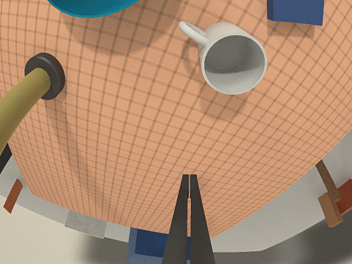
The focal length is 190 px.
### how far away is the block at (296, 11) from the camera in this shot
177 mm.

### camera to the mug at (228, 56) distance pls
253 mm.

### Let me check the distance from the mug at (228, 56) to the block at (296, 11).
124 mm.

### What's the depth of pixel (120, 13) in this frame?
220 mm.

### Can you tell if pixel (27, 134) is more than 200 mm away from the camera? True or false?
True.

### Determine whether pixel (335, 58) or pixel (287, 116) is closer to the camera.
Pixel (335, 58).

